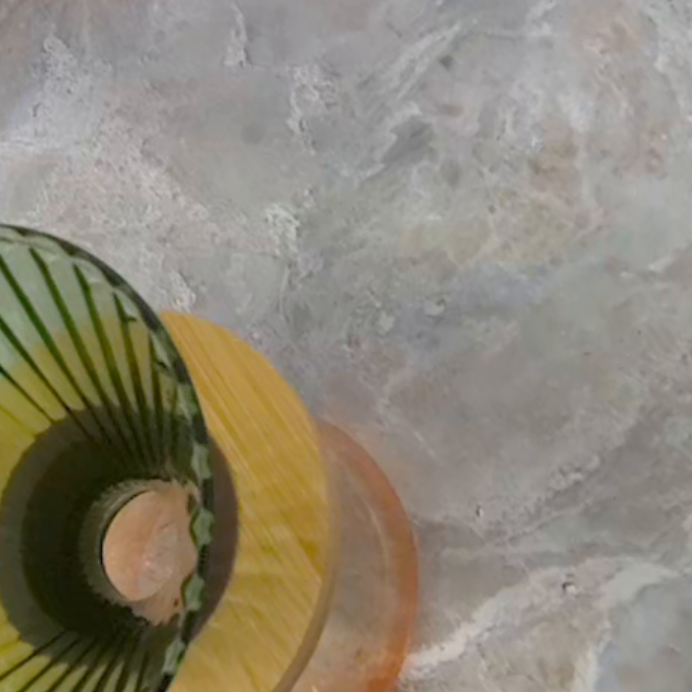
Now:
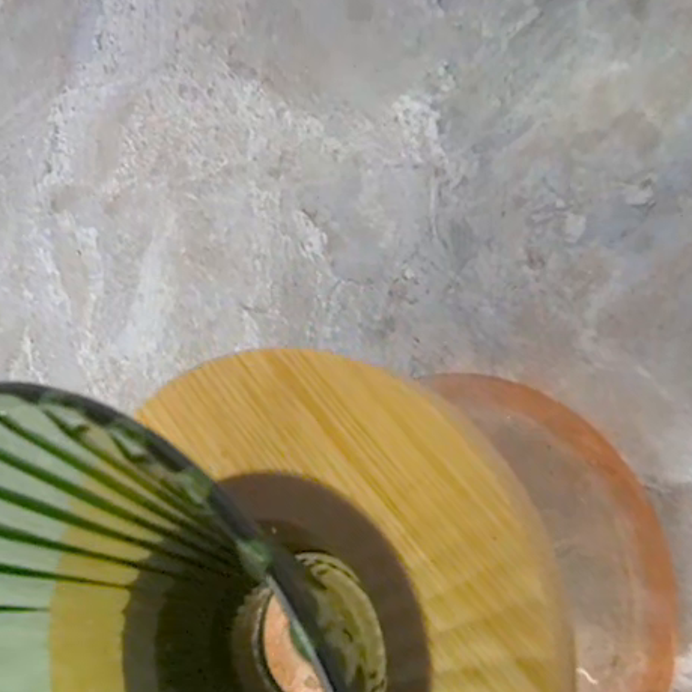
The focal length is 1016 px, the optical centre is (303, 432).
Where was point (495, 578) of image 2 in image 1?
[294, 483]
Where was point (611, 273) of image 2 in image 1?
[407, 360]
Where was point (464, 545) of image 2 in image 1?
[275, 460]
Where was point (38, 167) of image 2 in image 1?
out of view
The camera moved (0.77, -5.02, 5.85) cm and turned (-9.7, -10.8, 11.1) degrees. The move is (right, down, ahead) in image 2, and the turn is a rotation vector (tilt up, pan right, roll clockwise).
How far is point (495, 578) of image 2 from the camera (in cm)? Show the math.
Same point in image 1: (294, 483)
Lens distortion: small, but non-square pixels can throw off triangulation
Estimated depth ≈ 15.3 cm
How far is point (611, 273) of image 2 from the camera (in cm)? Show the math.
Same point in image 1: (407, 360)
Lens distortion: small, but non-square pixels can throw off triangulation
Estimated depth ≈ 24.5 cm
